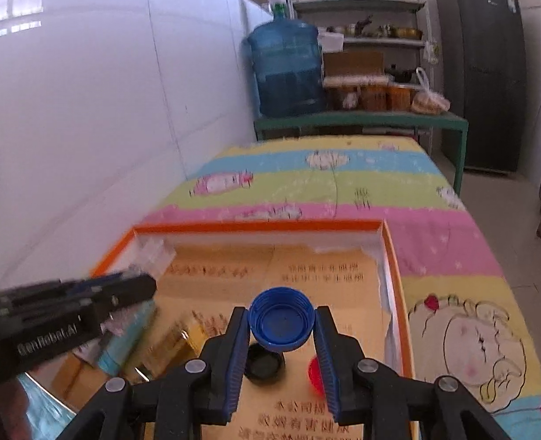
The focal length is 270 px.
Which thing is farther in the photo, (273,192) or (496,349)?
(273,192)

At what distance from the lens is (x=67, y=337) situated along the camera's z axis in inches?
3.43

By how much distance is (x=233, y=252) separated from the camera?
28.8 cm

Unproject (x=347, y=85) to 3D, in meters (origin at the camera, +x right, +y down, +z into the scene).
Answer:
(0.283, -0.517, 0.905)

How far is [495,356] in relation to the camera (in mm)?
129

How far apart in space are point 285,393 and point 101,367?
0.151 meters

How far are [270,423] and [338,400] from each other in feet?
0.328

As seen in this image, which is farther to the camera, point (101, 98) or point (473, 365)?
point (101, 98)

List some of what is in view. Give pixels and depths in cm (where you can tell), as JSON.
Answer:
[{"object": "blue bottle cap", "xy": [282, 319], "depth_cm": 11.9}, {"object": "red cap", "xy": [314, 371]}, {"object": "teal box", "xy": [128, 333]}, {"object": "golden box", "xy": [174, 346], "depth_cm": 17.1}, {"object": "black cap", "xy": [264, 364], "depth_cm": 15.8}]

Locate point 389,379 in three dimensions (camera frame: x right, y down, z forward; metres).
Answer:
(0.035, 0.047, 0.065)

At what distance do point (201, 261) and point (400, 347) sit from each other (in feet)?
0.706

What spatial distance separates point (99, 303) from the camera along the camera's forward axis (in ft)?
0.391

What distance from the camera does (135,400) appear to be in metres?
0.061

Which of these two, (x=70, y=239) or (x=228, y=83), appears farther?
(x=228, y=83)

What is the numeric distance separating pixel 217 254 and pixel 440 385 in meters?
0.259

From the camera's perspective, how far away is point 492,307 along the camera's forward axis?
0.543 feet

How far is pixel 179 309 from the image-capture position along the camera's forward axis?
223 mm

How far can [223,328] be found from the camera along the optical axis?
0.648 feet
